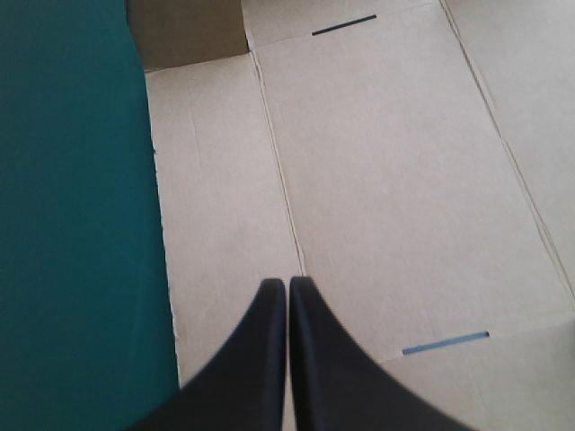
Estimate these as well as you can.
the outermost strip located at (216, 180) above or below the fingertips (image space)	above
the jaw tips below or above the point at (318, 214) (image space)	below
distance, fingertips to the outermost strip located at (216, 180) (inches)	10
